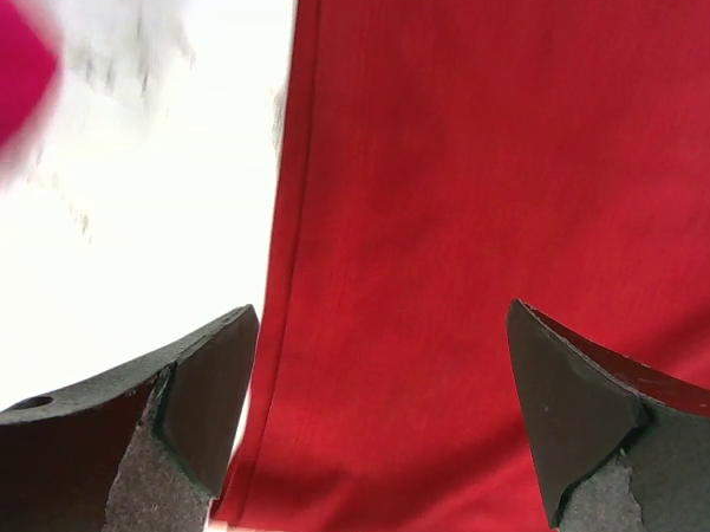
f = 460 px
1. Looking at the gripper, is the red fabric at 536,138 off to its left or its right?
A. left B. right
B. right
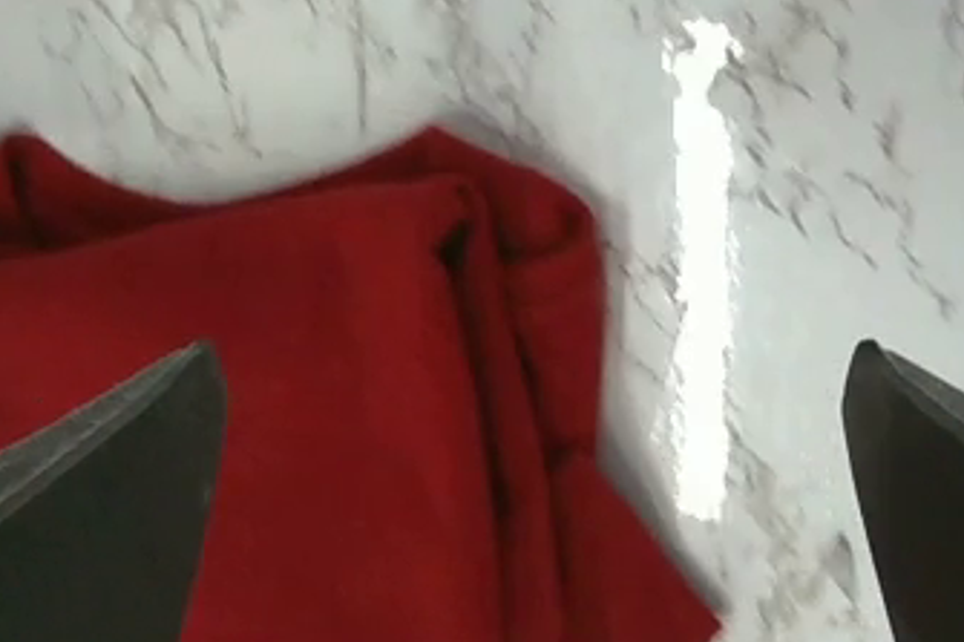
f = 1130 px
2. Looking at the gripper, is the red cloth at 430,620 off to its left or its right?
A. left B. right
A. left
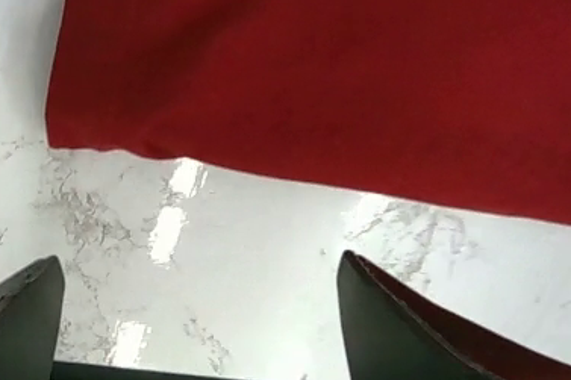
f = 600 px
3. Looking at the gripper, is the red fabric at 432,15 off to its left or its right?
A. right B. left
A. right
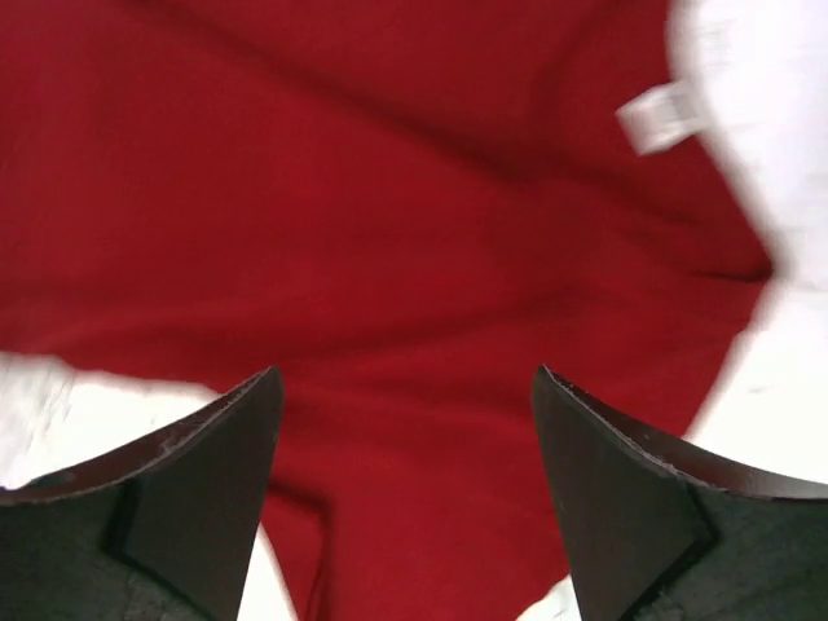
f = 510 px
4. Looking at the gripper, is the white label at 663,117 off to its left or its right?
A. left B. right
B. right
